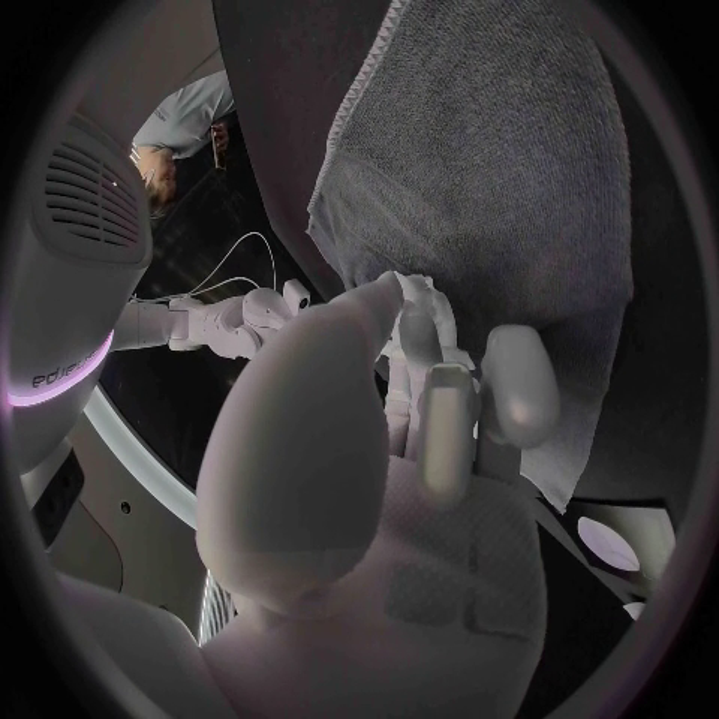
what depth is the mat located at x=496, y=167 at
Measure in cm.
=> around 5.2 centimetres
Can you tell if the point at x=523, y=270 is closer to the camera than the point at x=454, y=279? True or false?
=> true
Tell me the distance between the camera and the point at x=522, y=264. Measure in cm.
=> around 6.9 centimetres
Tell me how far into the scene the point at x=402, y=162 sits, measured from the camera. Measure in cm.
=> around 8.4 centimetres
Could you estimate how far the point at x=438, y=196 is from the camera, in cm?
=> around 8.4 centimetres
